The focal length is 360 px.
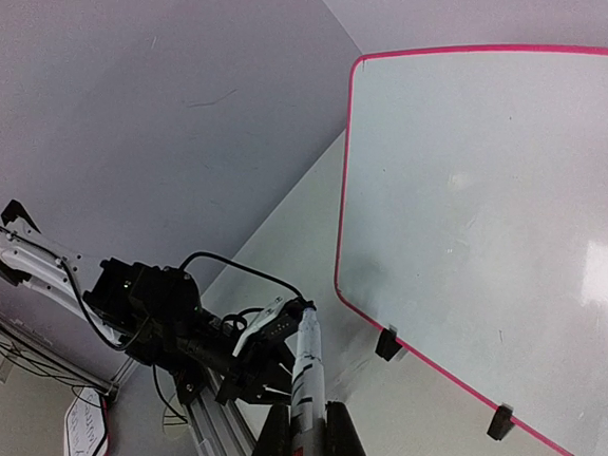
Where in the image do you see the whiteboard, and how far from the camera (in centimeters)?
(487, 190), 26.5 centimeters

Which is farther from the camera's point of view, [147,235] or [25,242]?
[147,235]

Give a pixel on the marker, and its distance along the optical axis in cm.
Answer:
[307, 364], 10.8 cm

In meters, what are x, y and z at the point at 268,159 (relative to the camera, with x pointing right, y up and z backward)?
(-0.082, 0.157, -0.826)

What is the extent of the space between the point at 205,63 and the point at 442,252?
64.0 centimetres

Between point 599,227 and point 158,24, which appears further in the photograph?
point 158,24

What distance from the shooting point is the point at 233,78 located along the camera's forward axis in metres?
0.74

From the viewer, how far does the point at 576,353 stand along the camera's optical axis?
20.2 centimetres

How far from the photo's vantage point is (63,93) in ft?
1.93

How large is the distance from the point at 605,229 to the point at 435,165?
0.526 ft

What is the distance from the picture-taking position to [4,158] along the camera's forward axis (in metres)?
0.56

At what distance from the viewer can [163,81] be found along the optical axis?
67.9cm

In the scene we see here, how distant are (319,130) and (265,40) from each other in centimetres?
25.3

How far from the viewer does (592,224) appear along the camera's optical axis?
0.19 m

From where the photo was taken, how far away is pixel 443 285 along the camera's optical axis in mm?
314

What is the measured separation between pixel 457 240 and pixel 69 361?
0.86 m

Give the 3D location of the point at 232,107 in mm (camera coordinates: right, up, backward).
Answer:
(-156, 265, -758)

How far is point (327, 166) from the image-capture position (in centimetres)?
81.0

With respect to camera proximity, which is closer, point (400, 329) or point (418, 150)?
point (418, 150)
